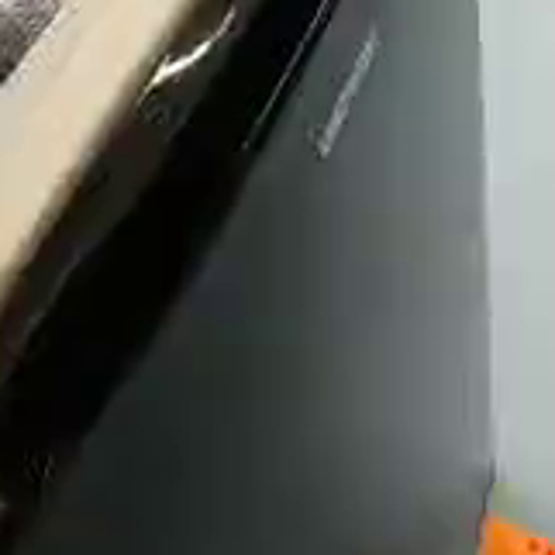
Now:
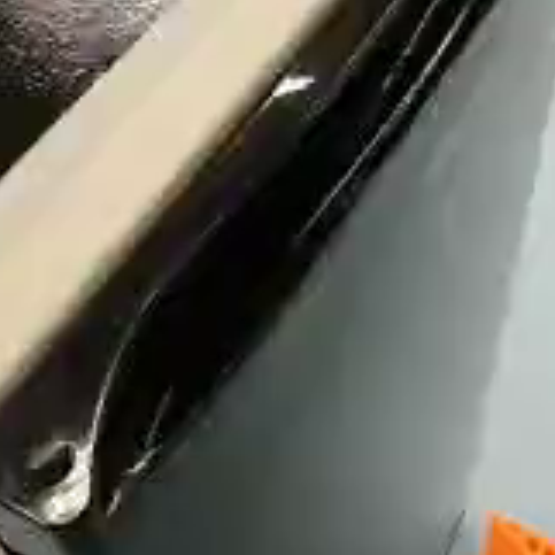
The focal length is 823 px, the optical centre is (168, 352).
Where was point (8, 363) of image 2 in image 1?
out of view
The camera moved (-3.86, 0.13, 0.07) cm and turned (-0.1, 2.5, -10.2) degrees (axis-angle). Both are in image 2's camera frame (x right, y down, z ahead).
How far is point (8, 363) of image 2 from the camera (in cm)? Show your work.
Match in image 1: out of view, so can't triangulate
Depth: about 20.1 cm
